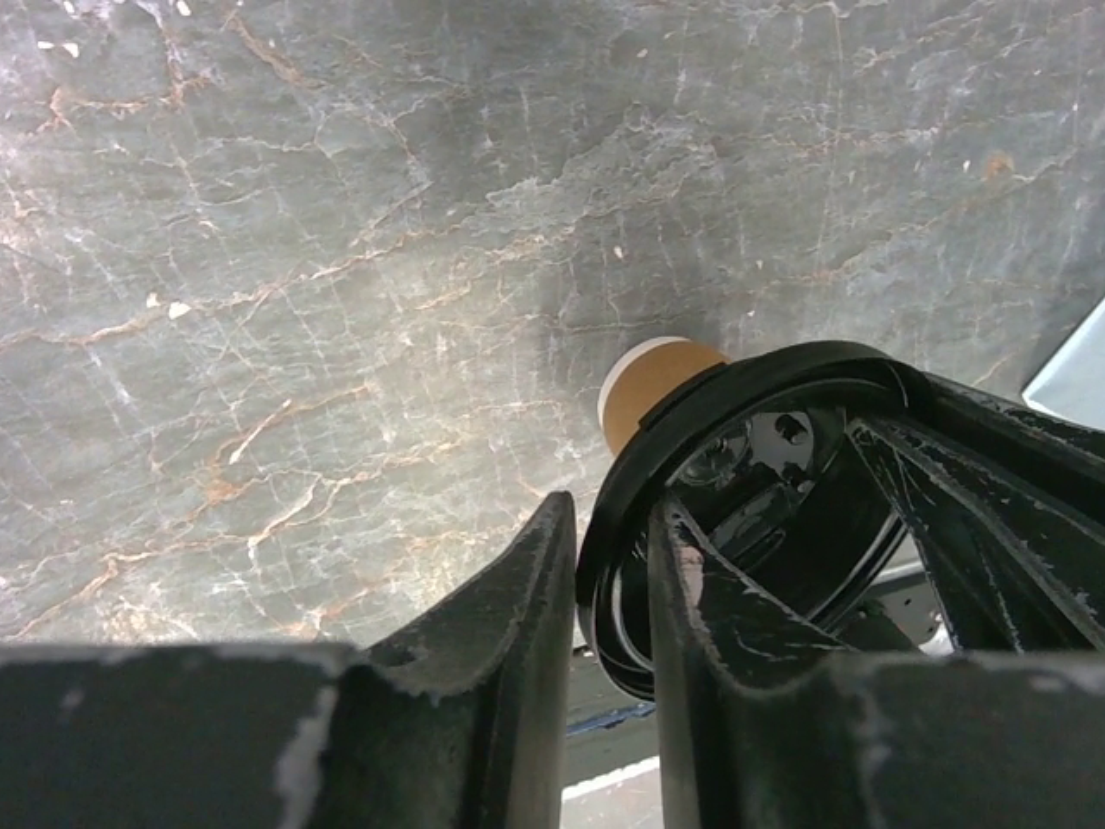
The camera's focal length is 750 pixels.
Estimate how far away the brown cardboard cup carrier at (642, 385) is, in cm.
33.8
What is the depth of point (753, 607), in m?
0.09
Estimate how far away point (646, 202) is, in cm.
30.3
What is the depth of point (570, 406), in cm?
33.5
